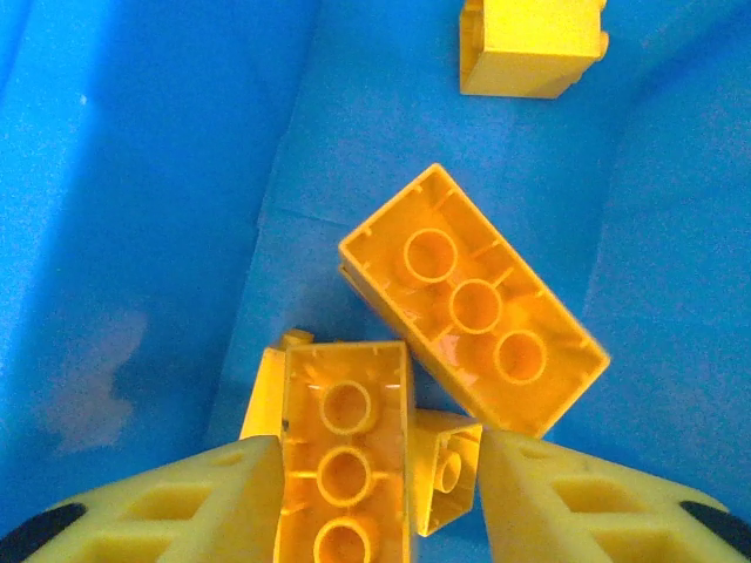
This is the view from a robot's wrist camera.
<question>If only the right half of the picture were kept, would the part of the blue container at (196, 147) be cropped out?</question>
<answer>yes</answer>
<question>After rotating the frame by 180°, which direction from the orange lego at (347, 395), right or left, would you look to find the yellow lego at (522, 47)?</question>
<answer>left</answer>
